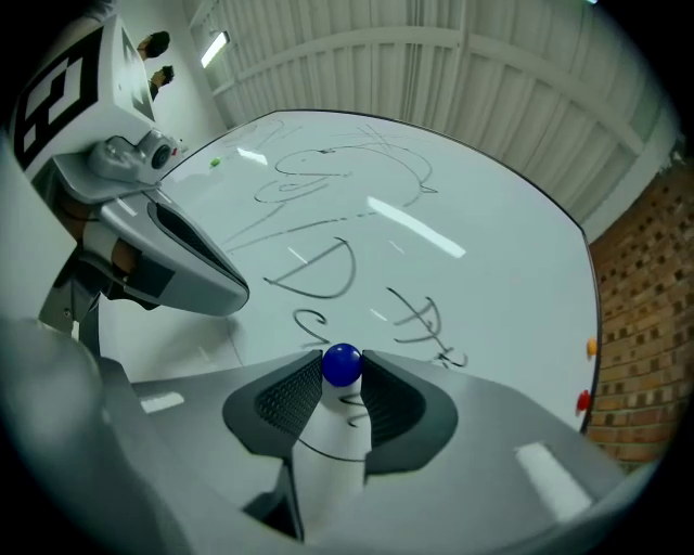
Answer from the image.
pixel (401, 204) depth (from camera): 7.4in
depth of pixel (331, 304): 5.4in
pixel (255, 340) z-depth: 4.9in
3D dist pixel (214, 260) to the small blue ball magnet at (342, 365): 4.7in
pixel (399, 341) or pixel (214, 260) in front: pixel (214, 260)
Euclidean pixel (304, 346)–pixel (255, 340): 1.7in
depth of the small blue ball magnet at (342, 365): 4.3in
